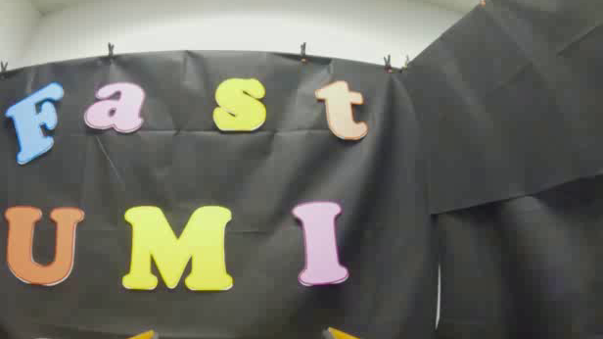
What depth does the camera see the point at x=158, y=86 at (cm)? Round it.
About 119 cm.
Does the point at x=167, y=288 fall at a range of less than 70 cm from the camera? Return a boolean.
False
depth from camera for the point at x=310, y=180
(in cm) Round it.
114 cm from the camera.
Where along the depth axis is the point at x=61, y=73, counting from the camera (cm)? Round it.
Approximately 111 cm.
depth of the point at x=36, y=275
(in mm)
735 mm, roughly.
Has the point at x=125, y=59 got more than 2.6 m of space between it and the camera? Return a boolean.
False
